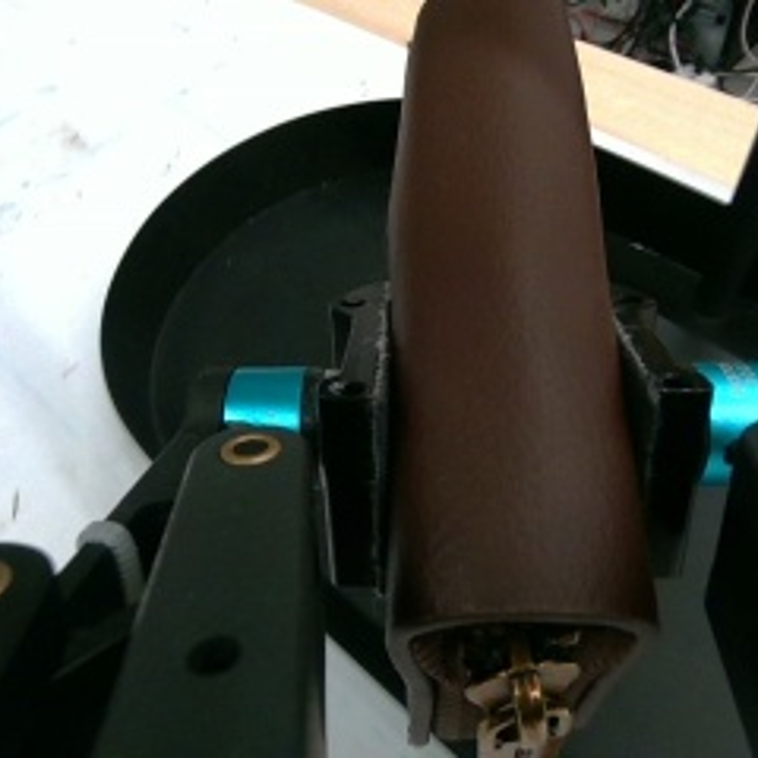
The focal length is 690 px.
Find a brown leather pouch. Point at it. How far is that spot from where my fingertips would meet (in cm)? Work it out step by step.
Where the fingertips would meet: at (486, 418), depth ~ 11.2 cm
Brown leather pouch: at (522, 592), depth ~ 7.8 cm
Forward = object depth - fingertip depth = 7.8 - 11.2 = -3.4 cm
Right of the fingertips ~ 0.2 cm
Down from the fingertips ~ 1.8 cm
Distance = sqrt(forward**2 + right**2 + down**2) = sqrt((-3.4)**2 + 0.2**2 + 1.8**2) = 3.9 cm
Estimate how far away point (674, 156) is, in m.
0.275
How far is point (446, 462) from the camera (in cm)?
8.8
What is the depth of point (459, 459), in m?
0.087
